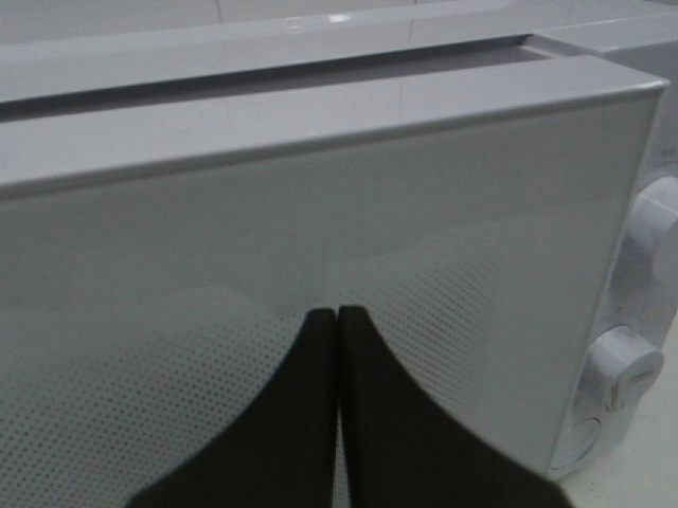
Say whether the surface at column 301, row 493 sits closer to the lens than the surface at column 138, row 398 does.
yep
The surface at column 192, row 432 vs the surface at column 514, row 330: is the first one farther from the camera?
nope
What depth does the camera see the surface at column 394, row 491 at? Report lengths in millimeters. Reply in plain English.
It's roughly 56 millimeters from the lens.
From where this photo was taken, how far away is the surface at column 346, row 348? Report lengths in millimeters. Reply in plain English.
I'd estimate 97 millimeters.
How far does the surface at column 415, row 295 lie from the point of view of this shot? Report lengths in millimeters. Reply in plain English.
137 millimeters, roughly.
